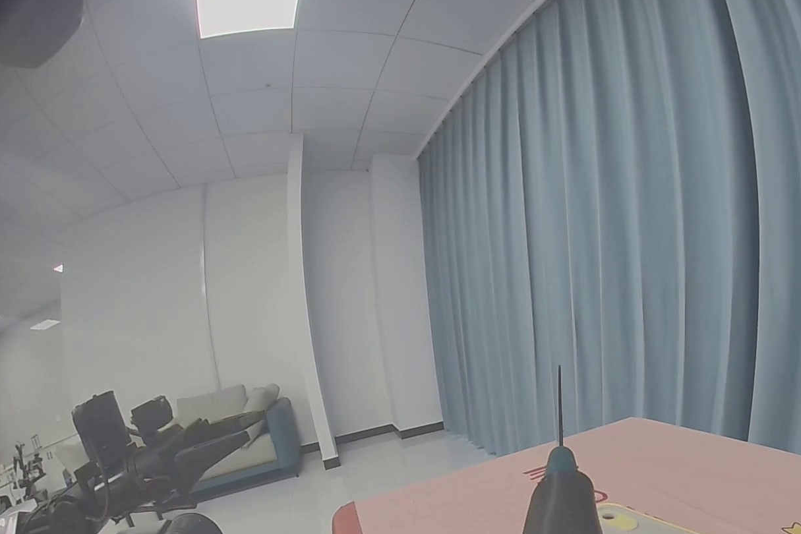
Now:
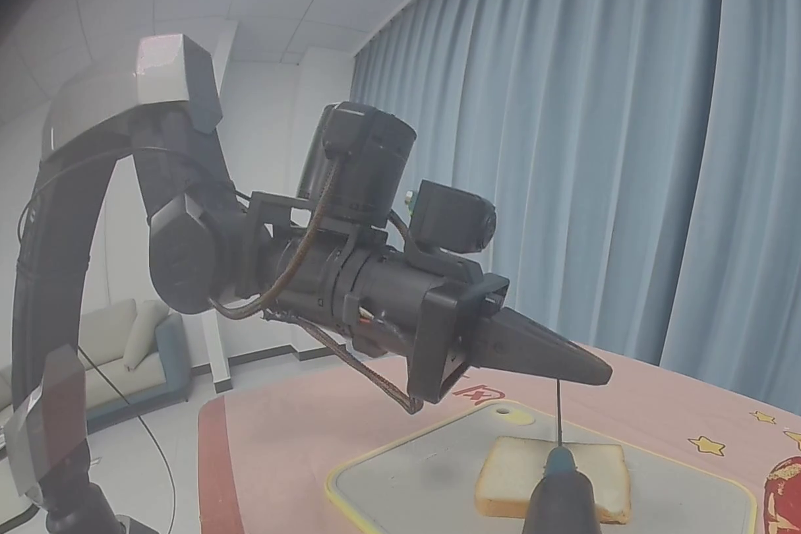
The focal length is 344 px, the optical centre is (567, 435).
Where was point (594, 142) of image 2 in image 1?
[653, 217]
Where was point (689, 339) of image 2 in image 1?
[776, 399]
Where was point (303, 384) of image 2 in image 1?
[425, 491]
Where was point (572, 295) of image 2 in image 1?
[655, 366]
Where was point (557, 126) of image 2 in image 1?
[616, 207]
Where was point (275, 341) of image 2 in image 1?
[378, 419]
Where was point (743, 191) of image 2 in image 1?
out of view
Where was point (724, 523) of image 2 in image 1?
out of view
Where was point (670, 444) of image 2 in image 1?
out of view
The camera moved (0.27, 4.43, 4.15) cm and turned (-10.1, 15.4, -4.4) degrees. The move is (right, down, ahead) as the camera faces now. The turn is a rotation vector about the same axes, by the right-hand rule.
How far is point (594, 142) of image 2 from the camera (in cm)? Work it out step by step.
Same point in image 1: (653, 217)
Lens distortion: too large to triangulate
Depth ≈ 94.5 cm
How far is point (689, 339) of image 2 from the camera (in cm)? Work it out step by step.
Same point in image 1: (776, 399)
Lens distortion: too large to triangulate
Depth ≈ 95.6 cm
